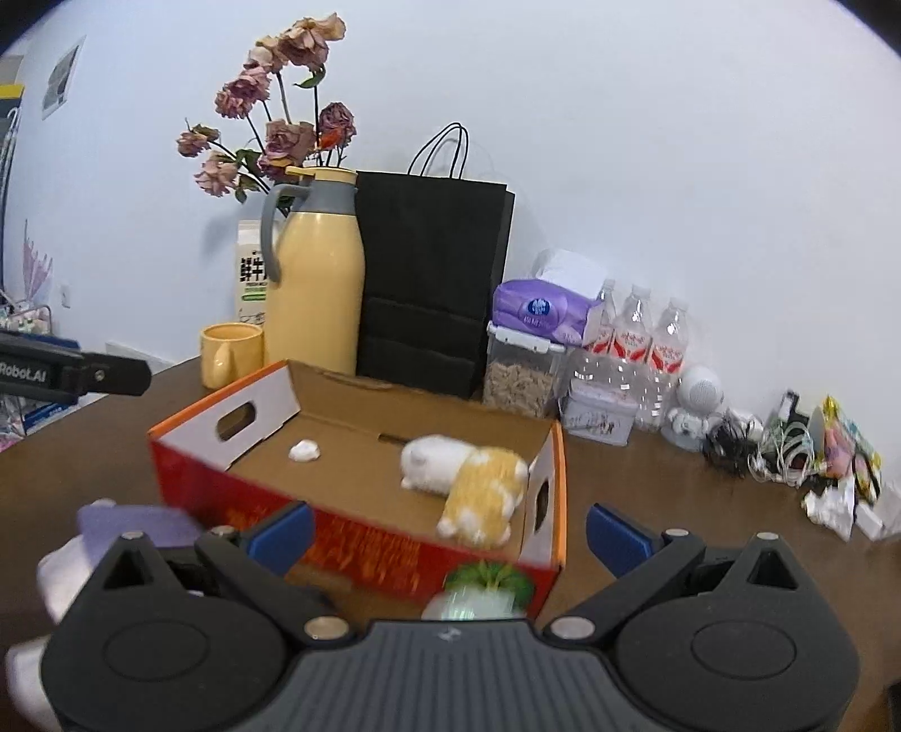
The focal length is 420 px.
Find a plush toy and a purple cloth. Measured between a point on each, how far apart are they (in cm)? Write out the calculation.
Plush toy: pixel (489, 486), depth ~ 33.5 cm
Purple cloth: pixel (101, 525), depth ~ 21.5 cm
Offset across the image ~ 28.6 cm
Depth offset = 33.5 - 21.5 = 12.0 cm
Distance = sqrt(offset across the image**2 + depth offset**2) = sqrt(28.6**2 + 12.0**2) = 31.0 cm
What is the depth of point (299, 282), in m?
0.49
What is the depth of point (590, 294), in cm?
54.9
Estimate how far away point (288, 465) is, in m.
0.40
